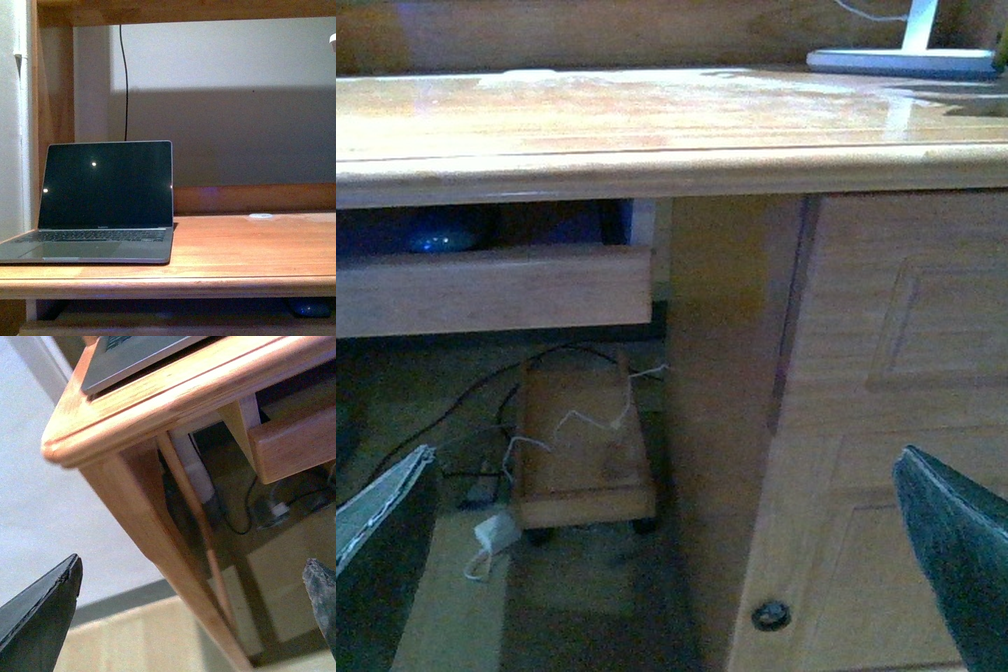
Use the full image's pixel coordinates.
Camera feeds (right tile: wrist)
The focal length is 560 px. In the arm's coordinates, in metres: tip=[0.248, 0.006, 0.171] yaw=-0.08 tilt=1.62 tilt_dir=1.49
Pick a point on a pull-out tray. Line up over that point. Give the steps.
Pull-out tray: pixel (408, 293)
Spot straight below the gripper: (660, 481)
Gap right in the image ≈ -0.138 m
Gap up in the image ≈ 0.237 m
Image right, in the arm's axes = (cos(yaw), sin(yaw)) = (cos(-0.08), sin(-0.08)) = (0.997, -0.080)
Image up, in the arm's axes = (-sin(yaw), cos(yaw)) = (0.080, 0.997)
Move = gap right × image right + gap up × image up = -0.138 × (0.997, -0.080) + 0.237 × (0.080, 0.997) = (-0.119, 0.247) m
Target = tip + move = (0.248, 0.006) + (-0.119, 0.247) = (0.129, 0.253) m
Length of the move = √((-0.119)² + 0.247²) = 0.274 m
Lined up already (within 0.02 m)? 0.274 ≥ 0.02, so no
